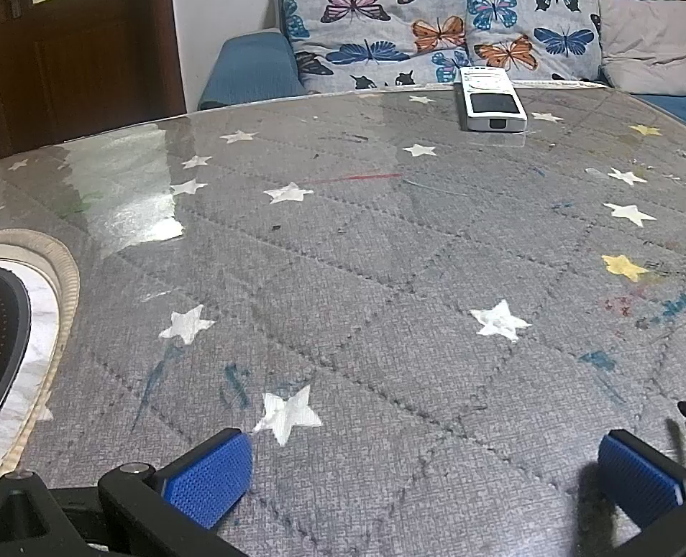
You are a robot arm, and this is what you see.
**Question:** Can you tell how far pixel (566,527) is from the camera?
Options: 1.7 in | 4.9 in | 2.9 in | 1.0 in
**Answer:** 4.9 in

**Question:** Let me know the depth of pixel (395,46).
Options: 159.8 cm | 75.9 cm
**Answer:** 159.8 cm

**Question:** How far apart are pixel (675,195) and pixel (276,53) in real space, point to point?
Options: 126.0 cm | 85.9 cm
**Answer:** 126.0 cm

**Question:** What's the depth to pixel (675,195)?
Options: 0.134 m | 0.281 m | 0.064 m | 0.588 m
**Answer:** 0.281 m

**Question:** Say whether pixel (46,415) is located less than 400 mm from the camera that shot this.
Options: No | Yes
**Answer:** Yes

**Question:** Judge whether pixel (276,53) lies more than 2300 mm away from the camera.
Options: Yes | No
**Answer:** No

